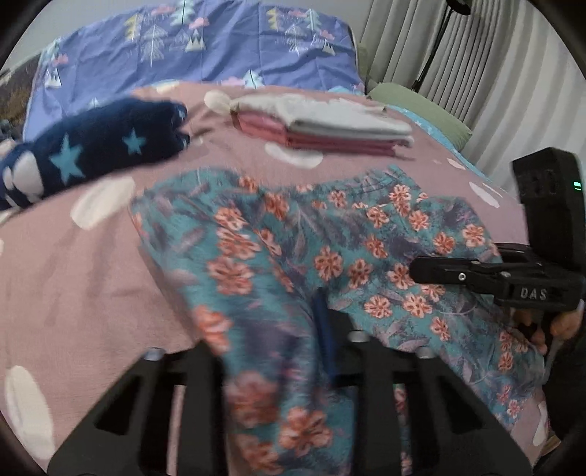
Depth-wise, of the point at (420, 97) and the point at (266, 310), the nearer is the point at (266, 310).
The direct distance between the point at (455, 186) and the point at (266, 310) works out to 34.4 centimeters.
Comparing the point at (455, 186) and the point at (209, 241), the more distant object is the point at (455, 186).
